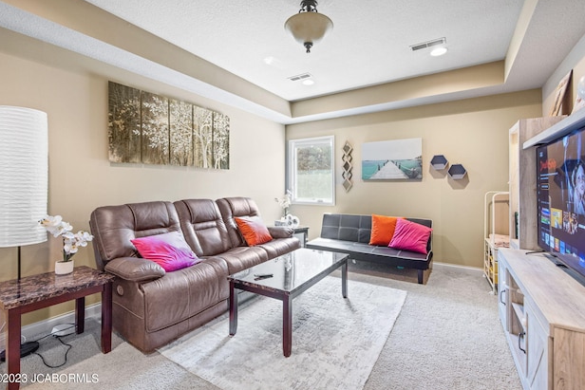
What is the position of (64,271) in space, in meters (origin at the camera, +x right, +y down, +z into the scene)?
(-1.73, 0.58, 2.10)

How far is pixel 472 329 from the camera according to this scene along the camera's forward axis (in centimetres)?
230

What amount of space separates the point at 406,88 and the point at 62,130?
157 inches

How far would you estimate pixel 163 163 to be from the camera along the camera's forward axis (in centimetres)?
320

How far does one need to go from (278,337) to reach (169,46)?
3.01 m

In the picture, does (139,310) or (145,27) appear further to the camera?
(145,27)

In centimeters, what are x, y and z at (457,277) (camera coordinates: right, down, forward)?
(219, 109, 358)

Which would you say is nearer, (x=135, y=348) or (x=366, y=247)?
(x=135, y=348)

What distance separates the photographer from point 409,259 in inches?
131

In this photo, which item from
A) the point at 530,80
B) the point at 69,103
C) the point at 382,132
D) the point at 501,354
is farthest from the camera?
the point at 382,132

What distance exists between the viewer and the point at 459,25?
2.48 meters

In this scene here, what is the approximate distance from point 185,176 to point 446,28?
3.26 m

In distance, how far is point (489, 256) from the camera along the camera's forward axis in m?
3.28

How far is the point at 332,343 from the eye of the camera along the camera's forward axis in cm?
212

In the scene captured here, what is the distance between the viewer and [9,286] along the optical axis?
1.87 metres

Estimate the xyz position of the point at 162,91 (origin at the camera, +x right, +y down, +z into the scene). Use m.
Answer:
(-1.53, -1.22, 3.23)

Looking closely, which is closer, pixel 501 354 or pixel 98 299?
pixel 501 354

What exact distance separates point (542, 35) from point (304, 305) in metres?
3.09

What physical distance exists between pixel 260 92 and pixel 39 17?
99.7 inches

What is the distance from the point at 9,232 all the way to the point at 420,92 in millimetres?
4407

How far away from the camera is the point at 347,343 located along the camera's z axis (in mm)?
2112

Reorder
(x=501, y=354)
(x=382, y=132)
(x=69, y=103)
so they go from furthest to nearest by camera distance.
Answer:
(x=382, y=132)
(x=69, y=103)
(x=501, y=354)

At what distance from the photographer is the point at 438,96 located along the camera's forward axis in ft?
11.8
